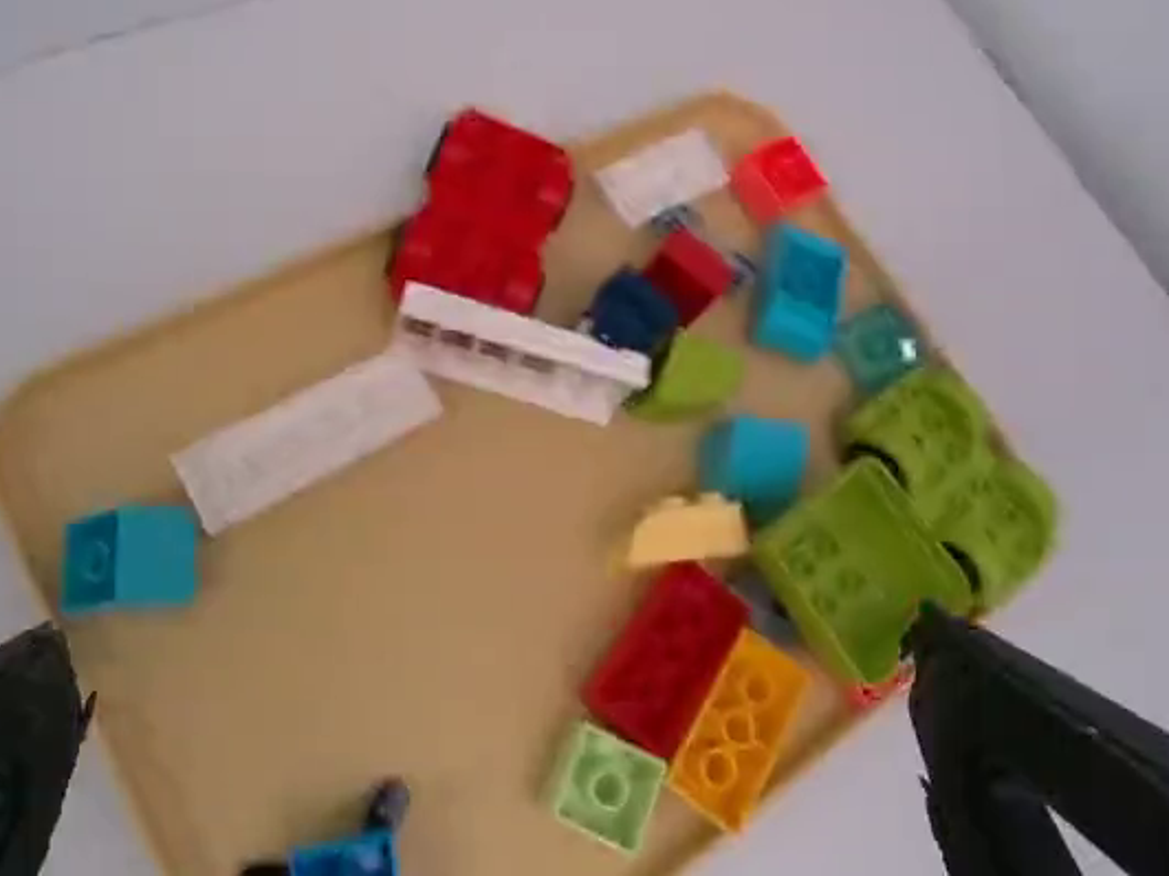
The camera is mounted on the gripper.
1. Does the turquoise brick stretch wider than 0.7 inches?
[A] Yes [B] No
A
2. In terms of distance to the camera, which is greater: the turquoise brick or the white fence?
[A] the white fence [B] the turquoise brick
A
